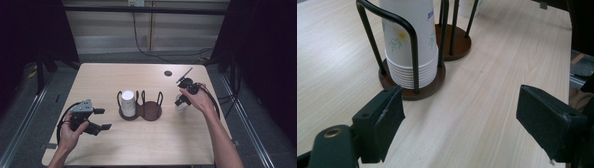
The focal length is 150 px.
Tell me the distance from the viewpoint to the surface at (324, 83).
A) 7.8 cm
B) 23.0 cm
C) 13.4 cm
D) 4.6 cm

B

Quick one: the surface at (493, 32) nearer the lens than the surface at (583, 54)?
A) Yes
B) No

A

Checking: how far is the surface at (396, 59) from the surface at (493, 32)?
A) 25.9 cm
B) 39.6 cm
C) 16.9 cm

A

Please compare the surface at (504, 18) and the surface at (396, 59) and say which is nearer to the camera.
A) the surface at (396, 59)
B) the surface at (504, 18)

A

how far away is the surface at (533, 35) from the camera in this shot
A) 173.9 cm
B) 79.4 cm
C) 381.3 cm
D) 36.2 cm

D

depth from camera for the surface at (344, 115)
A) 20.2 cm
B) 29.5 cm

A

